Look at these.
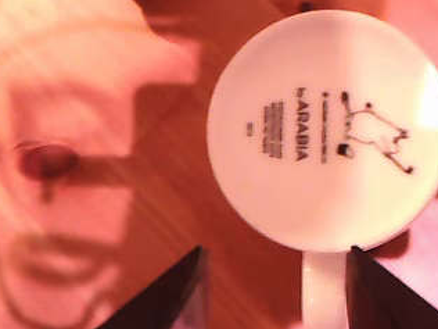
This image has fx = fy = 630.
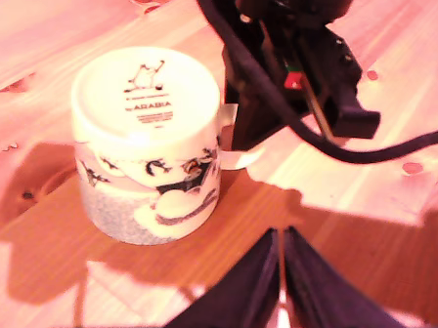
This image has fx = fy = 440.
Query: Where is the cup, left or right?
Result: Left
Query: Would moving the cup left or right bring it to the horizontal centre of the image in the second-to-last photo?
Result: Left
